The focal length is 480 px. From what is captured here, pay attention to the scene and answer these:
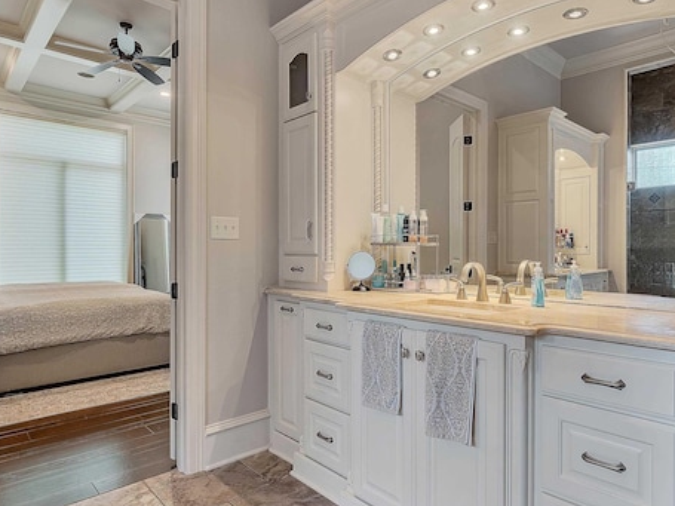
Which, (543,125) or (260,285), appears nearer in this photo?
(543,125)

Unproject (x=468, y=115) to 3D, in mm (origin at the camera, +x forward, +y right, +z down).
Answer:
(2551, 703, -741)

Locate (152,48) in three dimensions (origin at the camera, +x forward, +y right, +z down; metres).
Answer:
(4.81, -1.84, -2.04)

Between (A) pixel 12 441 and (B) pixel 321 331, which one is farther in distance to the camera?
(A) pixel 12 441

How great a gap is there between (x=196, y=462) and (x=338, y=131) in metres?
1.90

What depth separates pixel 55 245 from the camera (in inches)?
242

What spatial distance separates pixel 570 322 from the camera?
1.56 meters

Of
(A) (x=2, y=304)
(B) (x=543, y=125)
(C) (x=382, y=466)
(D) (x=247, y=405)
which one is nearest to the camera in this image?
(C) (x=382, y=466)

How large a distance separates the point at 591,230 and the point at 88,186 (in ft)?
20.5

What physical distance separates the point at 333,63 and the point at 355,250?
1024 mm

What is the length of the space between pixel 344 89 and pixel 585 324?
5.77 ft

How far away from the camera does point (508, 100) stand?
237 cm

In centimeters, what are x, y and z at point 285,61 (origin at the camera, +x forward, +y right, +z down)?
(282, -30, -112)

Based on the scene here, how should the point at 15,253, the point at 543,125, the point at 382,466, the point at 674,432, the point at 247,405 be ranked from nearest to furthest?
1. the point at 674,432
2. the point at 382,466
3. the point at 543,125
4. the point at 247,405
5. the point at 15,253

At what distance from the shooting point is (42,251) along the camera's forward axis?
19.8 feet

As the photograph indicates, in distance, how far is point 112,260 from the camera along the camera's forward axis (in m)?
6.60

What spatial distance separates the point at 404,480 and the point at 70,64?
17.7ft

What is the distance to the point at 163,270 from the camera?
6.89 metres

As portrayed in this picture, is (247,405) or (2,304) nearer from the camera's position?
(247,405)

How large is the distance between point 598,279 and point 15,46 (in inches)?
205

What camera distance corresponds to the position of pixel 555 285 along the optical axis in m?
2.19

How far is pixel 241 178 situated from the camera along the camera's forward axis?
2.66 m

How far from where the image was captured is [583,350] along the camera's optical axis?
54.8 inches
